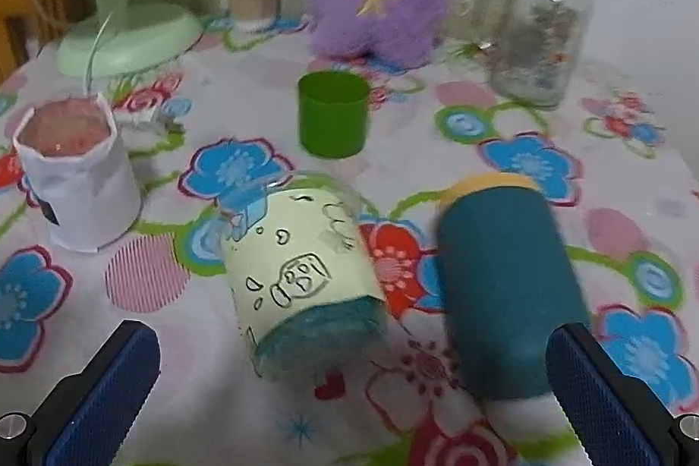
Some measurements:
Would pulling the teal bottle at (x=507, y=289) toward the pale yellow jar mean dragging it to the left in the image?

yes

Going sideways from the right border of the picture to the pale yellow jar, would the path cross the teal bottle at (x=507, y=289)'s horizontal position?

yes

